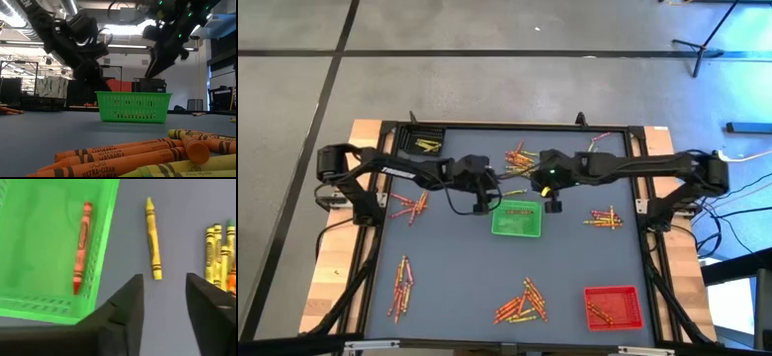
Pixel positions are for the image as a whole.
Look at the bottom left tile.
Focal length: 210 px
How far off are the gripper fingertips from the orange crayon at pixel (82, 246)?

roughly 11.6 centimetres

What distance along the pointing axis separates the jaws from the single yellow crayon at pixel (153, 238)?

roughly 11.6 centimetres

